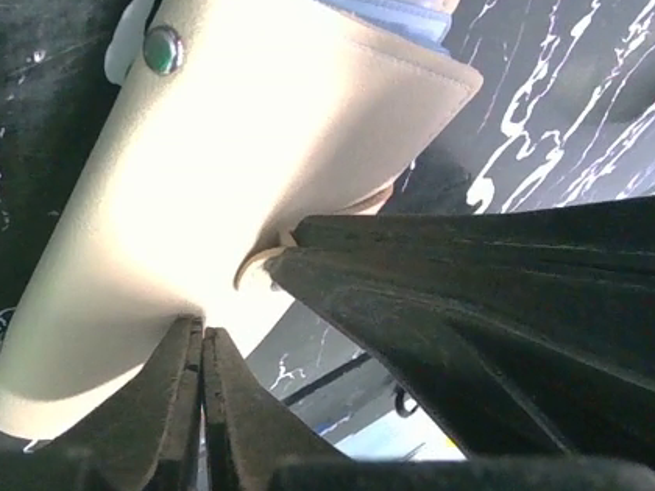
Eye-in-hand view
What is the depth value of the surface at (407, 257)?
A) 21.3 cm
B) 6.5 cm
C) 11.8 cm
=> C) 11.8 cm
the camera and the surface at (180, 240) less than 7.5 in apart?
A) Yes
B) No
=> A) Yes
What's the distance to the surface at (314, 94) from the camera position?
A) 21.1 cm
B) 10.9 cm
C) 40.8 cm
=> B) 10.9 cm
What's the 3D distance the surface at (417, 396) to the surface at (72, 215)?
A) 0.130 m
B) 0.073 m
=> B) 0.073 m
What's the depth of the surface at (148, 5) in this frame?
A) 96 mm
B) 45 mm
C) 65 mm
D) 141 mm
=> A) 96 mm
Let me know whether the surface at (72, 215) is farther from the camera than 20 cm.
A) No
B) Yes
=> A) No
